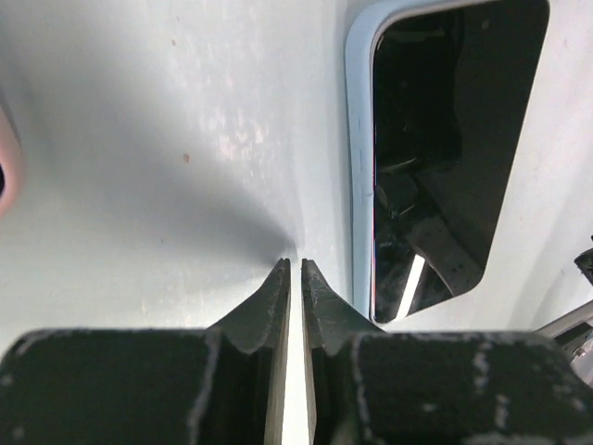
Pixel (228, 253) or pixel (77, 260): which one is farther away from the camera?
Answer: pixel (228, 253)
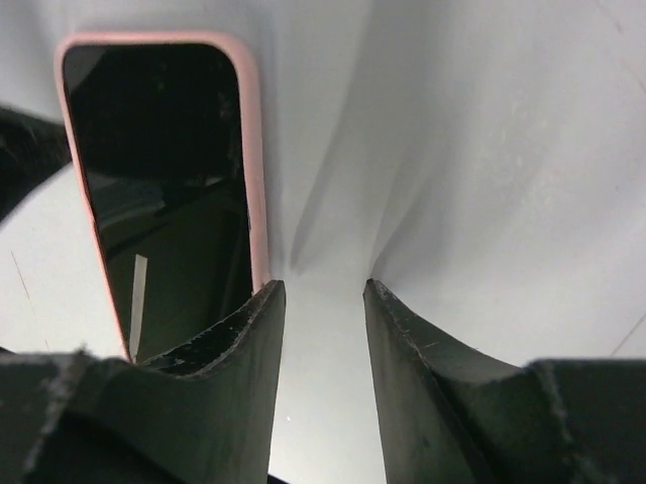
Pixel (199, 235) or pixel (513, 192): which one is farther away from the camera?
Answer: pixel (199, 235)
